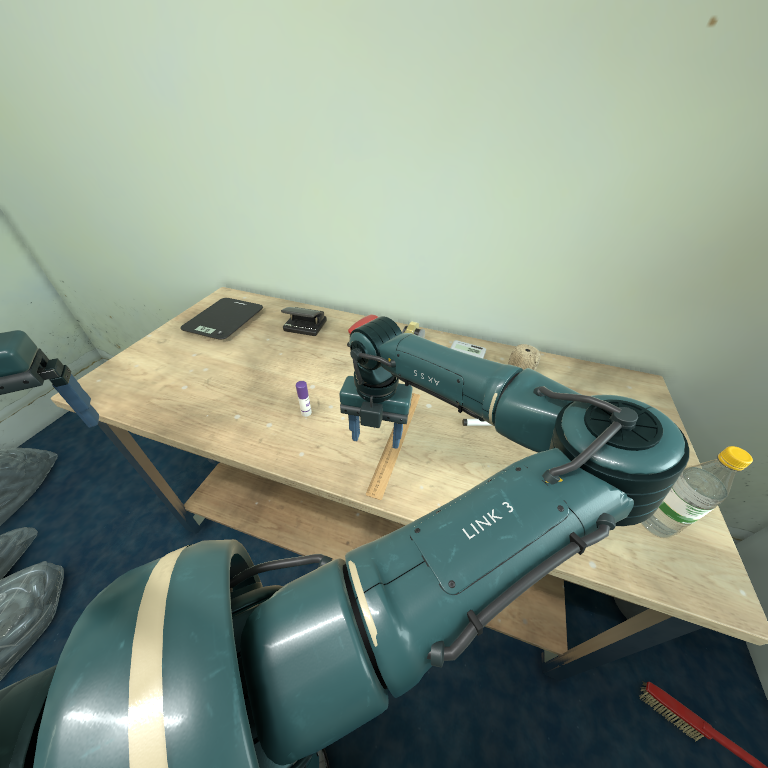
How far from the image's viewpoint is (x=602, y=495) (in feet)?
0.76

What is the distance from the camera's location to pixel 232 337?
1.04m

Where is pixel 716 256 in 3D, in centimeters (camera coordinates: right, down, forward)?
(74.6, -28.6, 75.2)

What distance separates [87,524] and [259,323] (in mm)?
1178

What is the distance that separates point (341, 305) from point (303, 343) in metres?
0.23

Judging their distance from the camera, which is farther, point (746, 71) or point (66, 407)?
point (66, 407)

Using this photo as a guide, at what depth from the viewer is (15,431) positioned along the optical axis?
1.65 metres

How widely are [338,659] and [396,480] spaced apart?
0.52 m

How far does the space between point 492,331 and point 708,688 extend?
4.359ft

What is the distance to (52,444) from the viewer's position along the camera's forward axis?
169.0 centimetres

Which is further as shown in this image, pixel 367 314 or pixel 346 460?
pixel 367 314

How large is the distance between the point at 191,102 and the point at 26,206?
3.414 feet

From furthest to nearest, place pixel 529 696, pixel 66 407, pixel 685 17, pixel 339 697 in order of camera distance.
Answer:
pixel 529 696, pixel 66 407, pixel 685 17, pixel 339 697

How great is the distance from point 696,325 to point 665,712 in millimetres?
1150

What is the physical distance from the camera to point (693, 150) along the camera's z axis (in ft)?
2.16

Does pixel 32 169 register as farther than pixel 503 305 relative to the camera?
Yes

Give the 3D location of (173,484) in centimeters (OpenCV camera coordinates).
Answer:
(-96.9, 46.3, 154.4)

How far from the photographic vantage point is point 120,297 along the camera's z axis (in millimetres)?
1543

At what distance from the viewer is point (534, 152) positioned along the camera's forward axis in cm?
74.0

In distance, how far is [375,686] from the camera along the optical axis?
0.17m

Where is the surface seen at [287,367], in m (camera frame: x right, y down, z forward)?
(-0.271, -0.046, 0.942)

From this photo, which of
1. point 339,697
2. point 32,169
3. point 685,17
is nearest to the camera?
point 339,697

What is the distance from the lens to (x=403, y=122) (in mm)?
781
